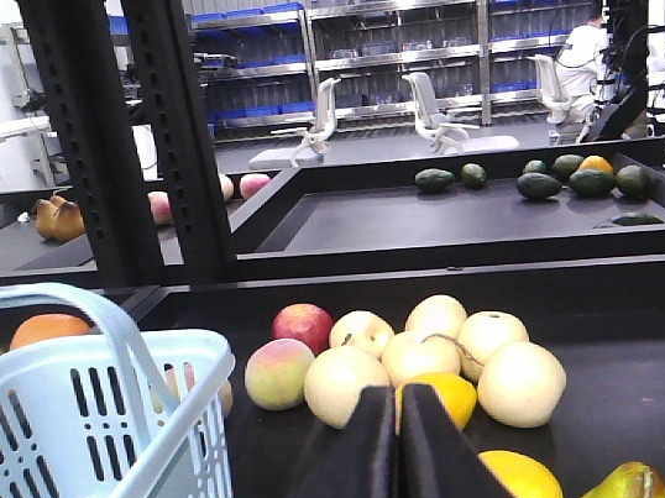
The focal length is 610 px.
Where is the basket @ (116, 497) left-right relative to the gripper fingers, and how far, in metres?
left by 0.141 m
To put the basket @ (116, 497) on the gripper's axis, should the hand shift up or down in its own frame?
down
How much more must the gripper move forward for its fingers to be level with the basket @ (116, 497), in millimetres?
approximately 156 mm
